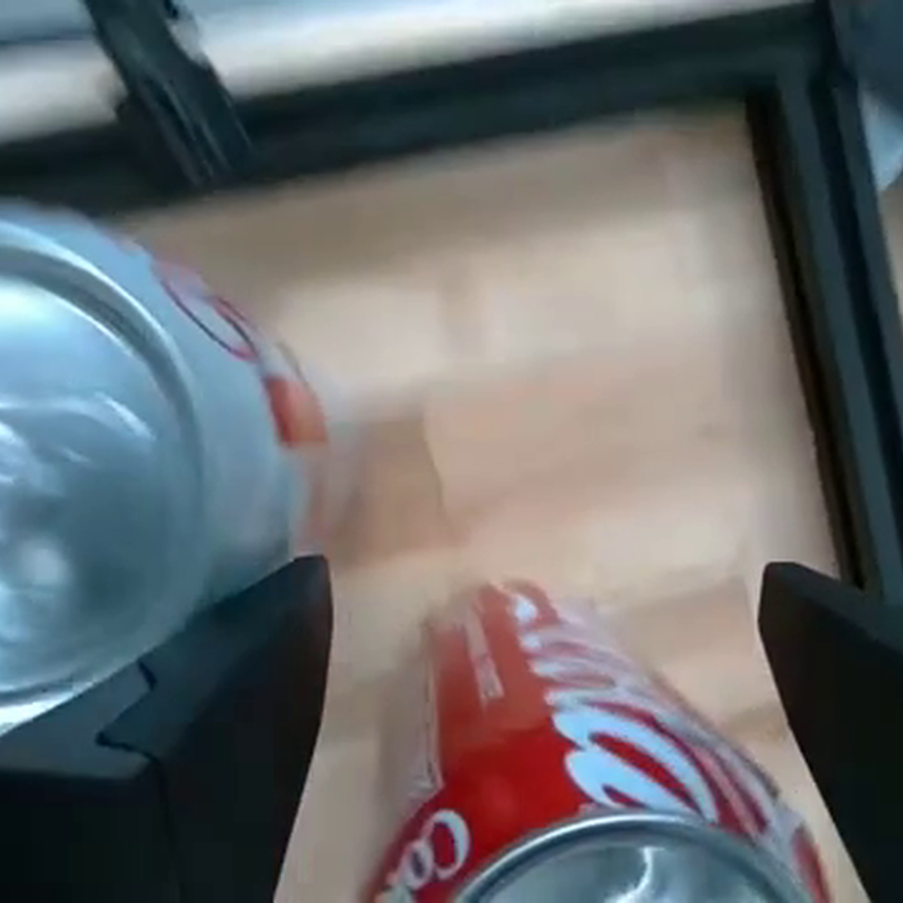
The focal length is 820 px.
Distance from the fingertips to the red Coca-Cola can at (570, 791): 2.6 cm.
